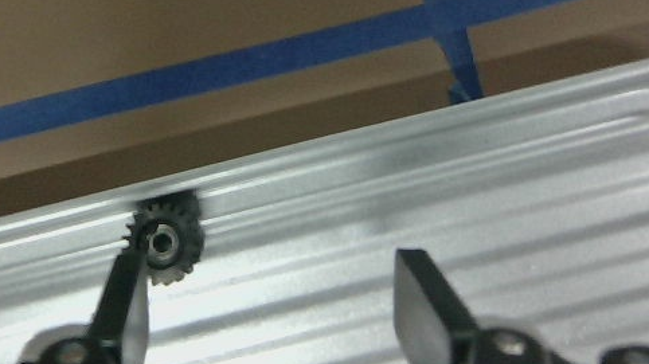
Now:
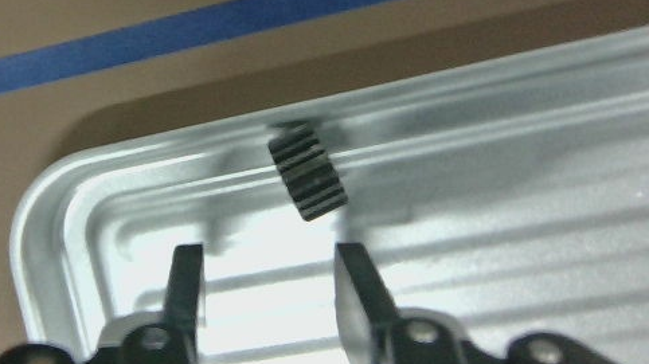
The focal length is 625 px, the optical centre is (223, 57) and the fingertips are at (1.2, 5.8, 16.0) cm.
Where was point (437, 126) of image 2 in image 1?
[286, 194]
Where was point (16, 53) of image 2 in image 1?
out of view
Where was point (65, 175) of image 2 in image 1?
out of view
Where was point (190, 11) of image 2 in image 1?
[36, 99]
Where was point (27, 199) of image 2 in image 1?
out of view
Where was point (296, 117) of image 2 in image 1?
[148, 193]
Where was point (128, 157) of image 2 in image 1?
out of view
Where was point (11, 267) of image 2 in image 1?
out of view
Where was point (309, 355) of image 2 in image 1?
out of view
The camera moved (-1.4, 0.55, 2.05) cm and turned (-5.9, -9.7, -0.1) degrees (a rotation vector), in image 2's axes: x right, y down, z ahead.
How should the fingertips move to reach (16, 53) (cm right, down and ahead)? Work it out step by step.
Same point in image 1: out of view, so can't triangulate
Estimated depth ≈ 17.8 cm
Right of the camera = (x - centre x) * depth / focal length = (16 - 223) * 17.8 / 625 = -5.9 cm
Down from the camera = (y - centre y) * depth / focal length = (53 - 57) * 17.8 / 625 = -0.1 cm
Offset = (right, down, depth) - fingertips = (-5.9, -0.1, 17.8) - (1.2, 5.8, 16.0) = (-7.1, -5.9, 1.8) cm
Between the fingers? no
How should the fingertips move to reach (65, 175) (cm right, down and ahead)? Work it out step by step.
Same point in image 1: out of view, so can't triangulate
Estimated depth ≈ 16.5 cm
Right of the camera = (x - centre x) * depth / focal length = (65 - 223) * 16.5 / 625 = -4.2 cm
Down from the camera = (y - centre y) * depth / focal length = (175 - 57) * 16.5 / 625 = 3.1 cm
Offset = (right, down, depth) - fingertips = (-4.2, 3.1, 16.5) - (1.2, 5.8, 16.0) = (-5.4, -2.7, 0.5) cm
Between the fingers? no
